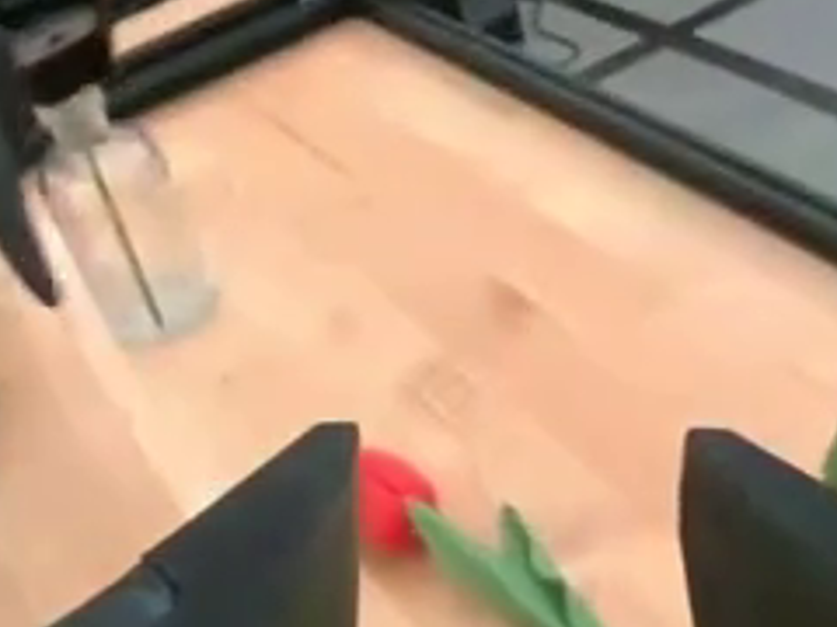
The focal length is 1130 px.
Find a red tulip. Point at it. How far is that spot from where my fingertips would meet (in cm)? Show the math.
Where the fingertips would meet: at (530, 462), depth ≈ 10.9 cm
Red tulip: at (395, 485), depth ≈ 42.6 cm
Ahead = object depth - fingertip depth = 42.6 - 10.9 = 31.7 cm
Right of the fingertips ≈ -2.0 cm
Down from the fingertips ≈ 6.3 cm
Total distance = √(ahead² + right² + down²) = √(31.7² + (-2.0)² + 6.3²) = 32.4 cm
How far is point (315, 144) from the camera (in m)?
0.707
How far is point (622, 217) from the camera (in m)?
0.576
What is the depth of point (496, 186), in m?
0.623
